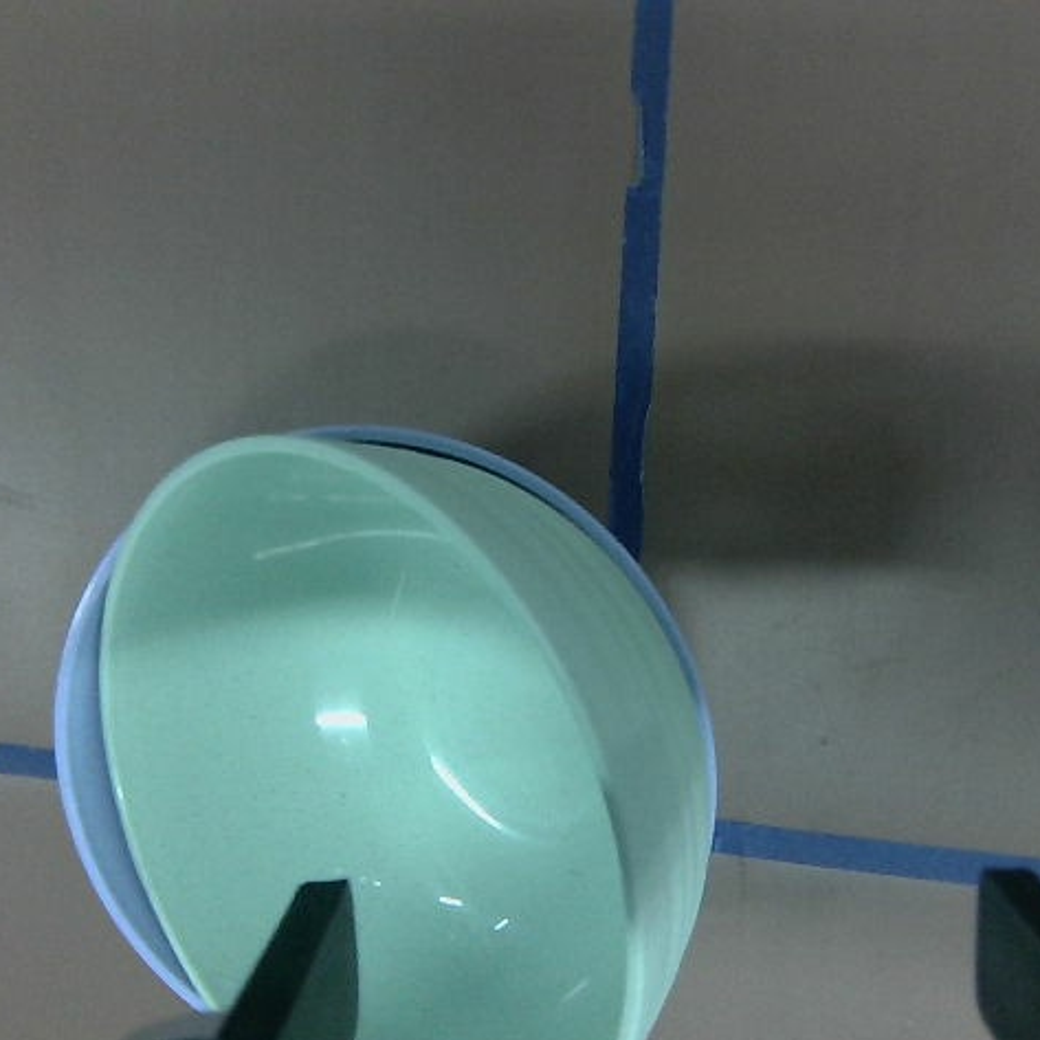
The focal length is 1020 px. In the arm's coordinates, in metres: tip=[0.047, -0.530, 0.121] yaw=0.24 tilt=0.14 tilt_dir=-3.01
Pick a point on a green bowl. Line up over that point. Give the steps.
Green bowl: pixel (385, 676)
Spot straight below the gripper: (667, 846)
Error right in the image ≈ -0.085 m
Error up in the image ≈ 0.006 m
Image right, in the arm's axes = (cos(yaw), sin(yaw)) = (cos(0.24), sin(0.24)) = (0.971, 0.238)
Image up, in the arm's axes = (-sin(yaw), cos(yaw)) = (-0.238, 0.971)
Move = error right · image right + error up · image up = -0.085 · (0.971, 0.238) + 0.006 · (-0.238, 0.971) = (-0.084, -0.014) m
Goal = tip + move = (0.047, -0.530) + (-0.084, -0.014) = (-0.037, -0.544) m
Length of the move = √((-0.084)² + (-0.014)²) = 0.085 m
Lined up before the move (within 0.02 m)? 0.085 ≥ 0.02, so no
